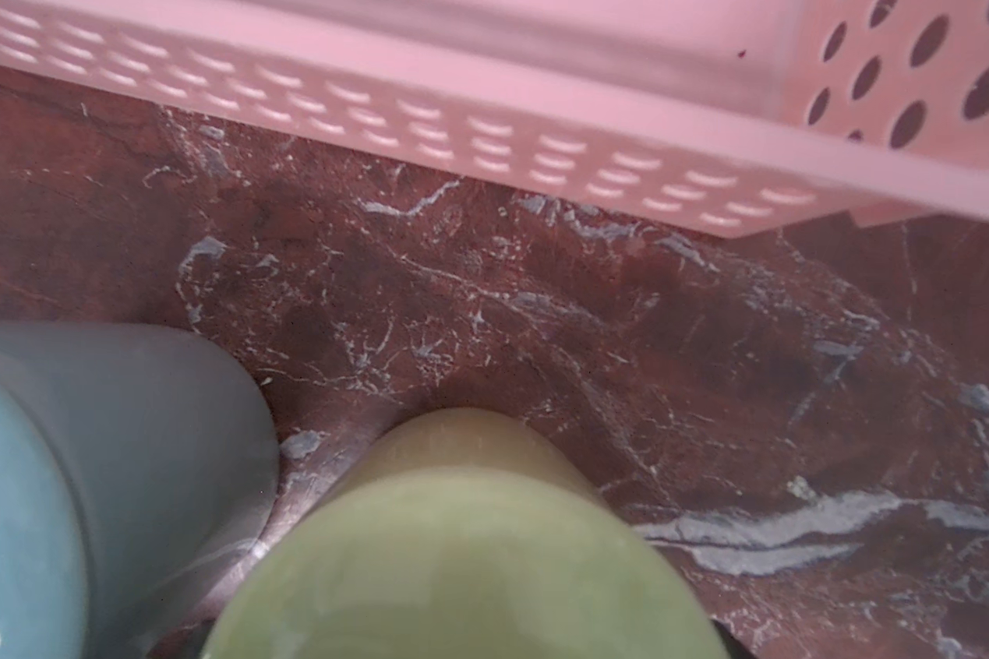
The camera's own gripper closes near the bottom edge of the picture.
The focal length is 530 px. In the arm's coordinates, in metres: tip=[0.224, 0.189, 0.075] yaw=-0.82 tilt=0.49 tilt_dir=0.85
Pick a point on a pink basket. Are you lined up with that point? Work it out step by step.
Pink basket: at (642, 53)
Spot straight below the gripper: (469, 530)
Offset right in the picture ≈ 0.049 m
Offset up in the picture ≈ 0.132 m
Picture right, in the arm's axes = (cos(yaw), sin(yaw)) = (cos(-0.82), sin(-0.82)) = (0.682, -0.731)
Picture up, in the arm's axes = (-sin(yaw), cos(yaw)) = (0.731, 0.682)
Move = offset right × picture right + offset up × picture up = 0.049 × (0.682, -0.731) + 0.132 × (0.731, 0.682) = (0.130, 0.054) m
Target = tip + move = (0.224, 0.189) + (0.130, 0.054) = (0.354, 0.243) m
Distance to move = √(0.130² + 0.054²) = 0.141 m
Lined up (within 0.02 m)? 0.141 ≥ 0.02, so no
